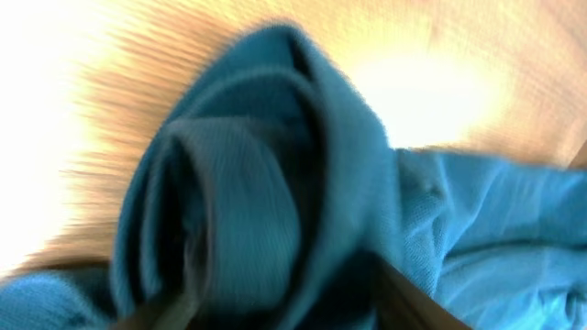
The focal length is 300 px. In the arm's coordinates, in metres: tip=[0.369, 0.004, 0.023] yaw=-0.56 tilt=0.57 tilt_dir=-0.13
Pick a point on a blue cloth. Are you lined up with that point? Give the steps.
Blue cloth: pixel (480, 256)
Going straight down, the gripper lands at: (247, 227)
Gap right in the picture ≈ 0.181 m
Gap up in the picture ≈ -0.061 m
Picture right, in the arm's axes = (cos(yaw), sin(yaw)) = (cos(-0.56), sin(-0.56)) = (0.847, -0.531)
Picture up, in the arm's axes = (-sin(yaw), cos(yaw)) = (0.531, 0.847)
Move = gap right · picture right + gap up · picture up = 0.181 · (0.847, -0.531) + (-0.061) · (0.531, 0.847) = (0.121, -0.148) m
New position = tip + move = (0.369, 0.004) + (0.121, -0.148) = (0.490, -0.144) m
Distance to move = √(0.121² + (-0.148)²) = 0.191 m
Lined up (within 0.02 m)? 0.191 ≥ 0.02, so no
